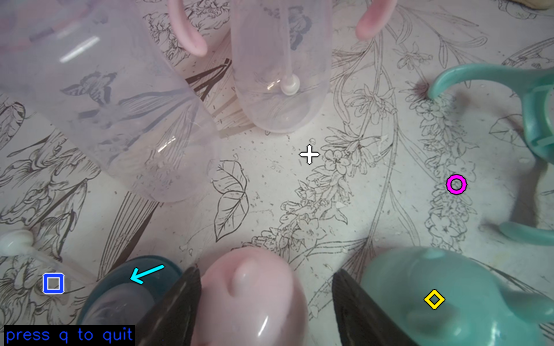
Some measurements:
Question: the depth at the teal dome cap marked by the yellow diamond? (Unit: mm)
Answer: about 86 mm

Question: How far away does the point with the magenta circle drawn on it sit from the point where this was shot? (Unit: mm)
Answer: about 152 mm

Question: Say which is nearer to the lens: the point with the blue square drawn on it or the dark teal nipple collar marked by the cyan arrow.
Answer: the dark teal nipple collar marked by the cyan arrow

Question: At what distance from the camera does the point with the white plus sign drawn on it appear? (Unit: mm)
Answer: about 174 mm

